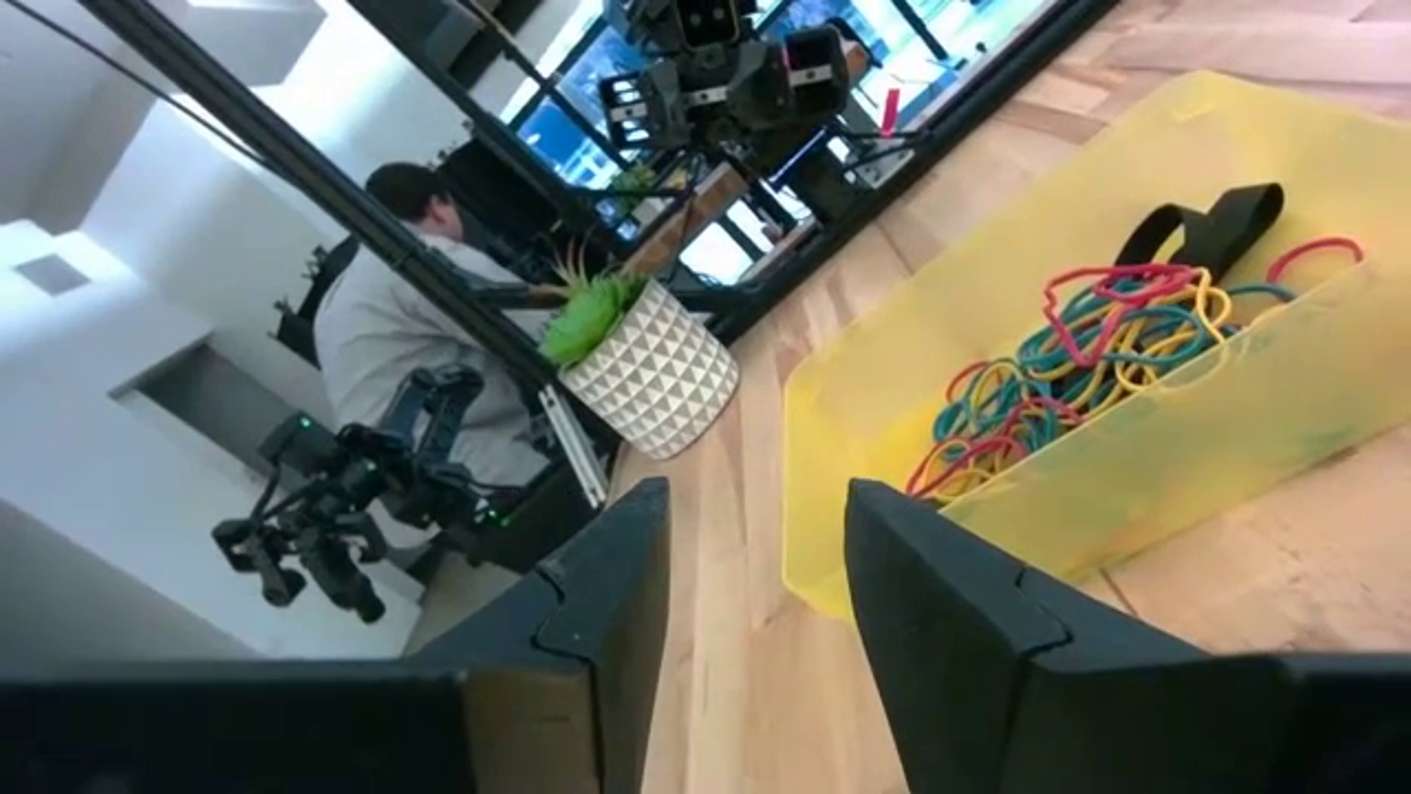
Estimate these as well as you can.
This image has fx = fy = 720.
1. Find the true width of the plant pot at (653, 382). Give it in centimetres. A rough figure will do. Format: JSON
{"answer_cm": 12}
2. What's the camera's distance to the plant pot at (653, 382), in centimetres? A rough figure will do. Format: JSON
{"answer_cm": 64}
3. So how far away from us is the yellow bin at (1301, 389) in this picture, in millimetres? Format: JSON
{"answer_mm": 220}
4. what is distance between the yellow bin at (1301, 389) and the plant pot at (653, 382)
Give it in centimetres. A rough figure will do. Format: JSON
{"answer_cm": 48}
